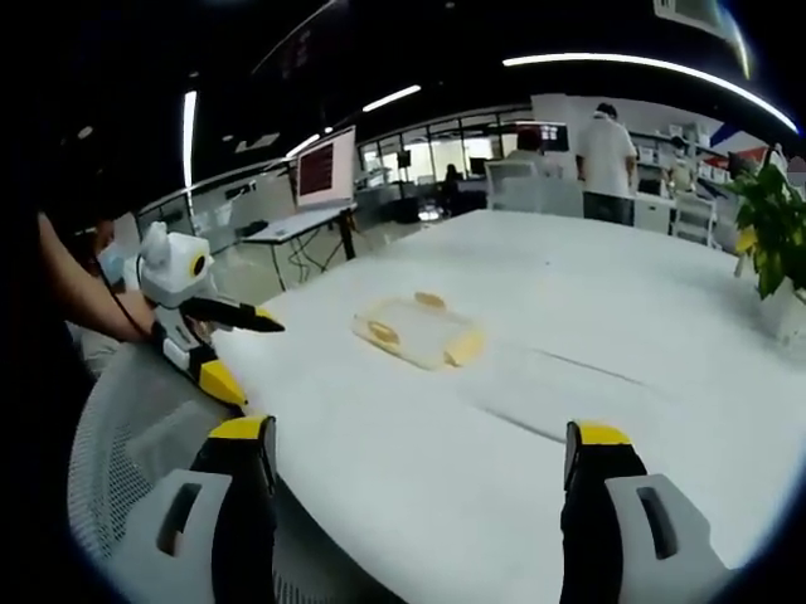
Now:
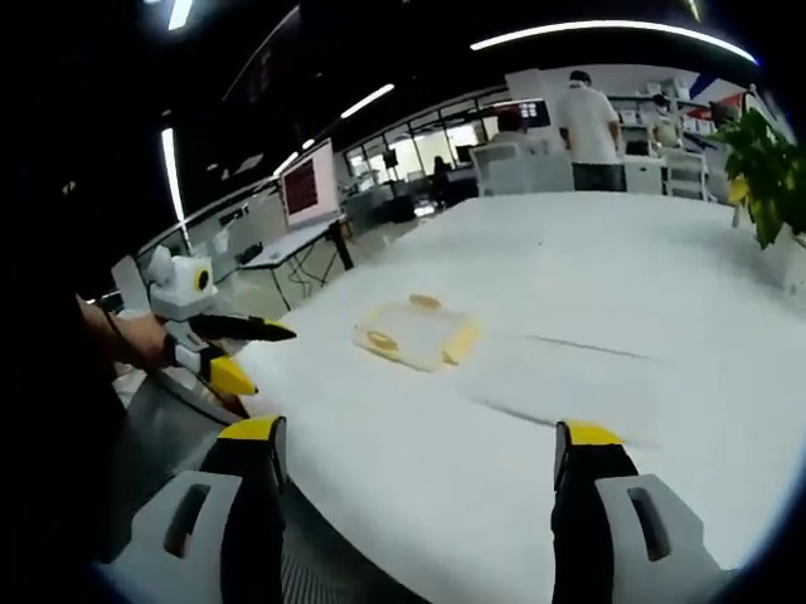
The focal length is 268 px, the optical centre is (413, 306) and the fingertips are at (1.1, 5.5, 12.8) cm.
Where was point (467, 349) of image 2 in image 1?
[471, 355]
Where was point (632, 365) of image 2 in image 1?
[633, 390]
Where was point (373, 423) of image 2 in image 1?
[367, 417]
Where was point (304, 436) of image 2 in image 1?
[292, 425]
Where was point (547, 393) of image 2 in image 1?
[550, 406]
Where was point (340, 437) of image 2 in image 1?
[331, 429]
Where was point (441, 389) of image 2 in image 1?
[442, 389]
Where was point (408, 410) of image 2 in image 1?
[406, 407]
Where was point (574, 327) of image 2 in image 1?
[578, 347]
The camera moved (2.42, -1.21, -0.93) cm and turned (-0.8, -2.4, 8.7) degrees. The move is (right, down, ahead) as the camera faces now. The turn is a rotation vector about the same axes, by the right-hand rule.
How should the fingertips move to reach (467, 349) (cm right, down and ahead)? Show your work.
Same point in image 1: (471, 355)
Lens distortion: small
Without the rotation = (471, 355) rotated by (0.8, 2.4, -8.7) degrees = (489, 341)
Parallax in x = 489 - 467 = 22 px
Pixels from centre = 489 - 413 = 76 px
Depth = (focal length * move right - pixels from centre * move ahead) / parallax = (268 * 2.42 - 76 * (-0.93)) / 22 = (648.56 - (-70.68)) / 22 = 719.24 / 22 = 32.7 cm
Right of the camera: about 6.8 cm
Down from the camera: about 5.4 cm
Offset = (right, down, depth) - fingertips = (6.8, 5.4, 32.7) - (1.1, 5.5, 12.8) = (5.7, -0.1, 19.9) cm
Between the fingers? no
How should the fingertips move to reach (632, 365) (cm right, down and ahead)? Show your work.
Same point in image 1: (633, 390)
Lens distortion: too large to triangulate
Depth: about 20.6 cm
Right of the camera: about 23.1 cm
Down from the camera: about 6.2 cm
Offset = (right, down, depth) - fingertips = (23.1, 6.2, 20.6) - (1.1, 5.5, 12.8) = (22.0, 0.7, 7.8) cm
Between the fingers? no
